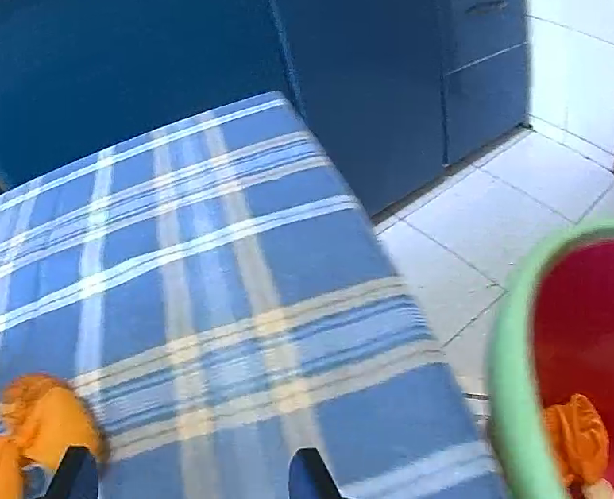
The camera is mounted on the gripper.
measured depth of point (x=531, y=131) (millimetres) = 1300
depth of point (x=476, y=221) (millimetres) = 1068
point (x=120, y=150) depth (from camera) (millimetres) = 376
